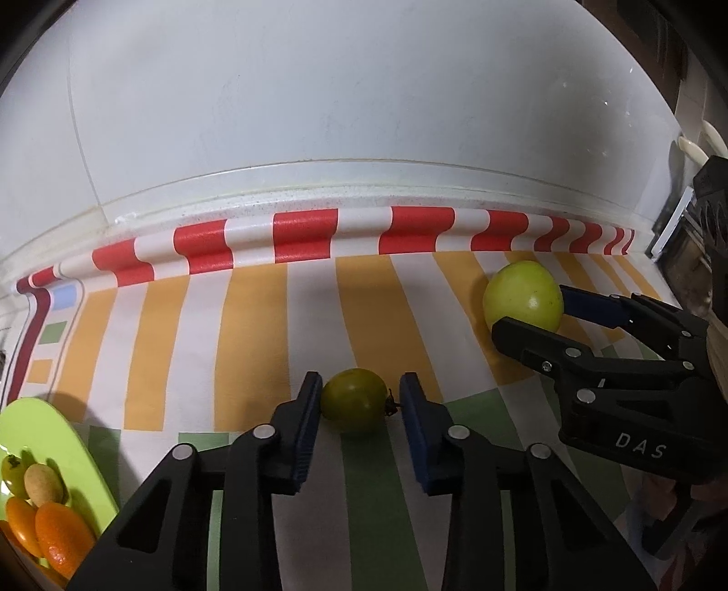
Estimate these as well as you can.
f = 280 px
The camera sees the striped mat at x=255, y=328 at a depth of 14.6 centimeters.
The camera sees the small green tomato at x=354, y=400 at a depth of 10.3 centimeters.
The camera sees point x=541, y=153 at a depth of 16.7 centimeters.
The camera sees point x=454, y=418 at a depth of 12.2 centimeters.
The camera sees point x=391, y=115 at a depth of 13.8 centimeters.
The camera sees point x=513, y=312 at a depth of 12.9 centimeters.
